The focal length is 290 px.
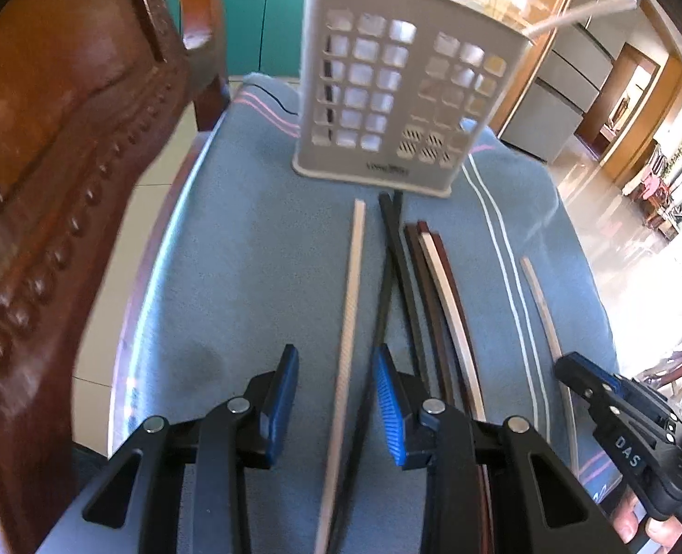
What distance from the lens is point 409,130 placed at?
17.7cm

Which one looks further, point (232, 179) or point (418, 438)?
point (232, 179)

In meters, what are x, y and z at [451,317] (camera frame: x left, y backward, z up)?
(-0.067, -0.162, -0.024)

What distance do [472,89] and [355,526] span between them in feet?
0.848

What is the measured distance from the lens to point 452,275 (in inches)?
7.20

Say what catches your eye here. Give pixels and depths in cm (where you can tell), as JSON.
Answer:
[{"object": "pale perforated utensil basket", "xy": [394, 99], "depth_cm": 15.7}, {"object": "carved wooden chair", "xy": [45, 169]}, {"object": "white chopstick", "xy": [354, 280], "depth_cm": 16.9}, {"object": "blue towel", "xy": [264, 271], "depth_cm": 16.1}]

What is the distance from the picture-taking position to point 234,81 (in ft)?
3.735

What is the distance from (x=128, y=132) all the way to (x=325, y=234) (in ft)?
0.441

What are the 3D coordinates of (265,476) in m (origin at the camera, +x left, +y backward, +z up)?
(0.034, -0.105, -0.092)

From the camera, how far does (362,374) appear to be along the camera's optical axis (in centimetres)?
14.1

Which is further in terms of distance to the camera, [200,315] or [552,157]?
[552,157]

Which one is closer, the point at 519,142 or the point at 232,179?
the point at 232,179

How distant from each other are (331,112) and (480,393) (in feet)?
0.659

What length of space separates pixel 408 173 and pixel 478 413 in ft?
0.587

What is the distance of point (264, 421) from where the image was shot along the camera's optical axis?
7.1cm

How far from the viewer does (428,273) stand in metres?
0.182

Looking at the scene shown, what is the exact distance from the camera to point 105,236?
0.084 metres

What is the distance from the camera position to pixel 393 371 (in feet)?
0.318
